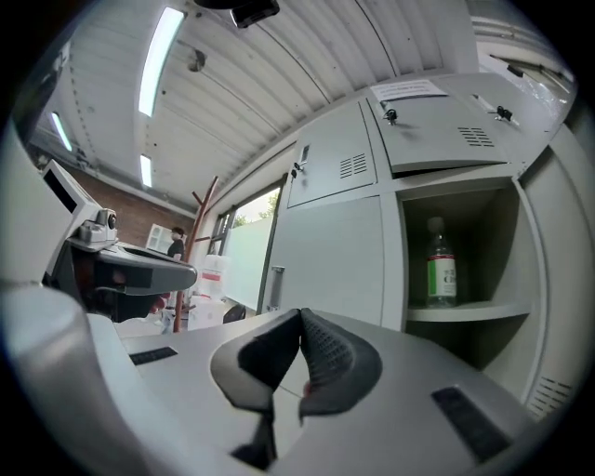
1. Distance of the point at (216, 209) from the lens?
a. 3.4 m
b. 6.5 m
a.
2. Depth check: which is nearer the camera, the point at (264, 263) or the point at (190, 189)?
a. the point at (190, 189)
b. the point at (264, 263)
b.
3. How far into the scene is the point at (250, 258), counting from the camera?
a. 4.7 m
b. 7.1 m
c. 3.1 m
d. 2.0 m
d.
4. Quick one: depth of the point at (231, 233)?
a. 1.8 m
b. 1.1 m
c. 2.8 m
c.
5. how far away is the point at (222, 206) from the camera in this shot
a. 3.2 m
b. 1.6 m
a.
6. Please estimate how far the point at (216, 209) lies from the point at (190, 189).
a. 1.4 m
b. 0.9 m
b.
